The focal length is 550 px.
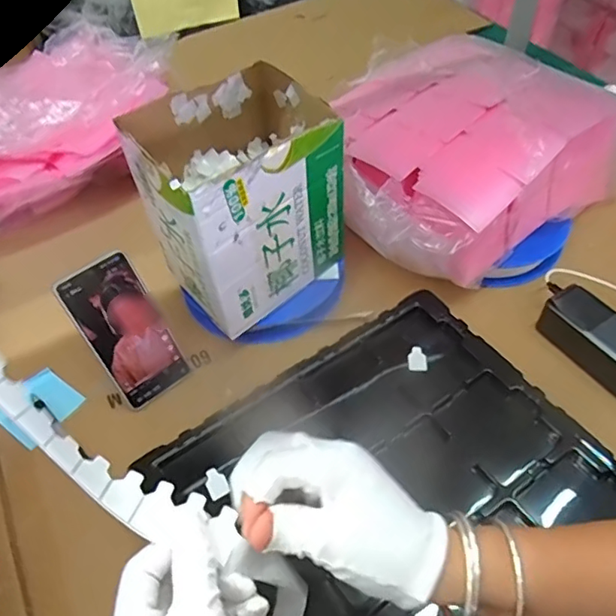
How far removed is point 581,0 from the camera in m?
2.213

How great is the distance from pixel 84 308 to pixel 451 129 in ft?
1.472

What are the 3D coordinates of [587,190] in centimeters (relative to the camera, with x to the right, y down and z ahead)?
(40.0, -16.8, 78.6)

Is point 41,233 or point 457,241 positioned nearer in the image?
point 457,241

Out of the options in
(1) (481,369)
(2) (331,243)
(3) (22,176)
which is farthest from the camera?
(3) (22,176)

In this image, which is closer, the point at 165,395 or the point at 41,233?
the point at 165,395

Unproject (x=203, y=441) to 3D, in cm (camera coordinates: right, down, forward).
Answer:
(-10.1, 12.9, 53.0)

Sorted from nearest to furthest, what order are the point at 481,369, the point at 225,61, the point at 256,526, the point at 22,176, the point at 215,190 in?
1. the point at 256,526
2. the point at 215,190
3. the point at 481,369
4. the point at 22,176
5. the point at 225,61

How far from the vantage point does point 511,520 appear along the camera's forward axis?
1.528ft

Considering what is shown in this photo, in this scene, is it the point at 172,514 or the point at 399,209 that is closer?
the point at 172,514

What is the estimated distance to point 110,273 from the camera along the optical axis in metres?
0.552

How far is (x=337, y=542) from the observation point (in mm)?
283

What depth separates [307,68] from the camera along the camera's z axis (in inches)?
47.08

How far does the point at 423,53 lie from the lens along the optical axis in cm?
74.6

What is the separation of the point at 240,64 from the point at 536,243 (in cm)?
78.7

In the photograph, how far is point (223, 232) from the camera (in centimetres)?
50.2

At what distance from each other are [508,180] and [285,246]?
0.813 ft

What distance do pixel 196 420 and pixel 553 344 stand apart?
41.2 centimetres

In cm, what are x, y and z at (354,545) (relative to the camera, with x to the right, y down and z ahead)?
(2.4, 12.3, 28.4)

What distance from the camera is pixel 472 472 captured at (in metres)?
0.503

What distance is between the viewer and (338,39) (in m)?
1.144

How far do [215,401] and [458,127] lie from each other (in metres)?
0.418

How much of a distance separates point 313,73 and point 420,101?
1.938ft
